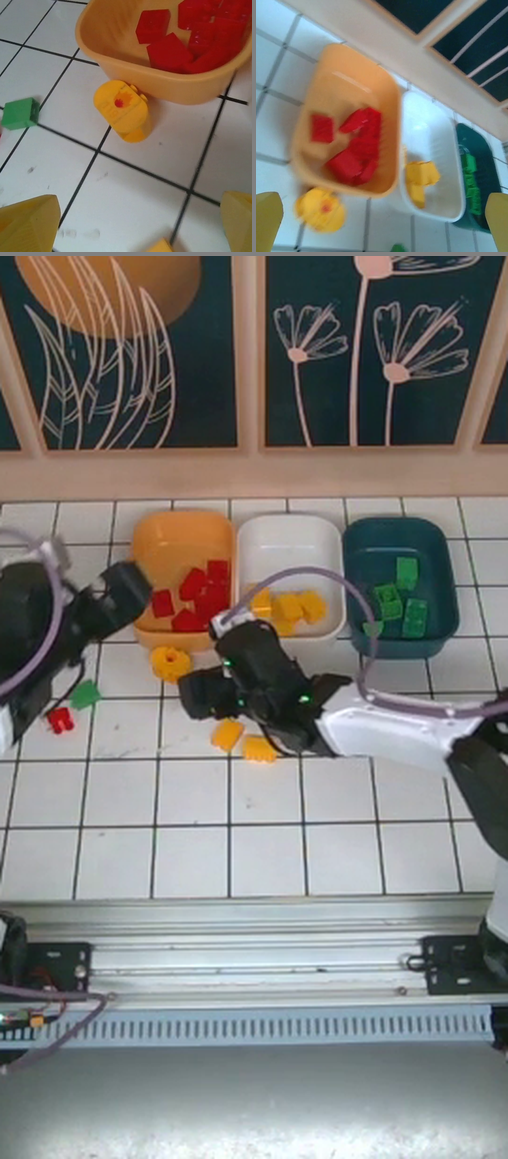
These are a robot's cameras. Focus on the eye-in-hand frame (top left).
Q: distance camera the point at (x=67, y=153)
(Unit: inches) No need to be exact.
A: Approx. 9 inches
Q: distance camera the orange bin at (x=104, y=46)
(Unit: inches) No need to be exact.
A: Approx. 10 inches
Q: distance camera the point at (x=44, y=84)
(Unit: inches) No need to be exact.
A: Approx. 11 inches
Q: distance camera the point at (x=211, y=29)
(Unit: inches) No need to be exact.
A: Approx. 8 inches
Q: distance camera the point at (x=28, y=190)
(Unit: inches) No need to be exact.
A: Approx. 9 inches
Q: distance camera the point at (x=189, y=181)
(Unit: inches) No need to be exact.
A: Approx. 7 inches
